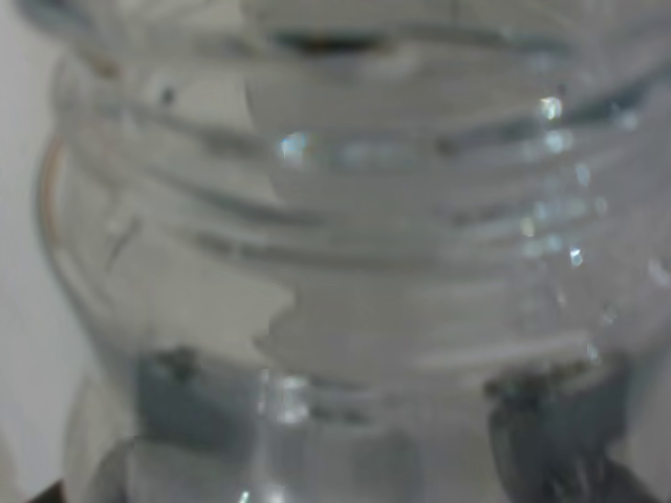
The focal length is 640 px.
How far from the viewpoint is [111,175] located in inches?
9.19

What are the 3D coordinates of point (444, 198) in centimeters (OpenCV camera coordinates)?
(4.3, -2.2, 25.9)

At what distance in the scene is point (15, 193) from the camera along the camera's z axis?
0.716 ft

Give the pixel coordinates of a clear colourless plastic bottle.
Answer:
(356, 263)

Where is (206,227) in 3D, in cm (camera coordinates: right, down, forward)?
(-4.8, -0.9, 23.3)

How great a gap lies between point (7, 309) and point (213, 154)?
92 mm

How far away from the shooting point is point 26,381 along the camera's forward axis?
20.7 cm

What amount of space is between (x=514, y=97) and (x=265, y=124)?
11.5 cm

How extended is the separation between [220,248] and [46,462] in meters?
0.09

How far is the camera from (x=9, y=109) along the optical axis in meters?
0.22

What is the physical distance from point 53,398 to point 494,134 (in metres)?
0.20

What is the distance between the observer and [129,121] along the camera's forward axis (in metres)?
0.24

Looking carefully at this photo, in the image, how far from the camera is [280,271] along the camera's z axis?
22.6 cm

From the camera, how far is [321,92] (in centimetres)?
27.5

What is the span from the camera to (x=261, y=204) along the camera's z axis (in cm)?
24.4
